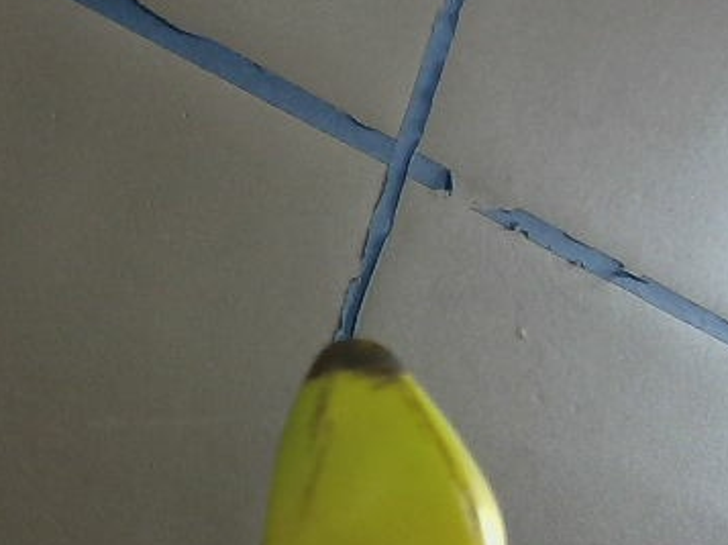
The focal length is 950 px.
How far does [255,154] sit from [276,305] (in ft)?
0.17

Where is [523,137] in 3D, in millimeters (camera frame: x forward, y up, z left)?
(382, 53, -63)

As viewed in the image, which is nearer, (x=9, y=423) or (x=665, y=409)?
(x=9, y=423)

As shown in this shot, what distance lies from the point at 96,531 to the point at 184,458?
36 millimetres

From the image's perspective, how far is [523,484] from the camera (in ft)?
1.28

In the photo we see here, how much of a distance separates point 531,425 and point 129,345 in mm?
176

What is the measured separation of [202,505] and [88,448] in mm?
45

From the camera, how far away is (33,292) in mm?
277

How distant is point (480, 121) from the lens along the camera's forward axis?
369mm

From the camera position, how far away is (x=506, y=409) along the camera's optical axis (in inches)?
15.10

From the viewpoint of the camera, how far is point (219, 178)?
309 mm

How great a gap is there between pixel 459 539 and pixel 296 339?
8.19 inches

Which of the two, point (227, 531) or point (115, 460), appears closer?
point (115, 460)

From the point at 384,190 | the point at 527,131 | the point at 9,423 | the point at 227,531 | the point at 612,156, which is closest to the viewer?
the point at 9,423

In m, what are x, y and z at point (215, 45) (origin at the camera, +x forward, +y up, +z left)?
(0.307, 0.073, 0.048)

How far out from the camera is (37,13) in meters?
0.28

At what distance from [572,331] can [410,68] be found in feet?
0.43

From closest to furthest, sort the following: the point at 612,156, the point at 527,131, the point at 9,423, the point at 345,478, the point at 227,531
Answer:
1. the point at 345,478
2. the point at 9,423
3. the point at 227,531
4. the point at 527,131
5. the point at 612,156

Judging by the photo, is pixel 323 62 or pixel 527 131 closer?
pixel 323 62

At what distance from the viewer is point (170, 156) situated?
0.30m

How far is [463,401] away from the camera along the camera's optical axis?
371 millimetres

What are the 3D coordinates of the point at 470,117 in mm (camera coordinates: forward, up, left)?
(366, 59, -40)

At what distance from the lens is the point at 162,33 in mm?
296
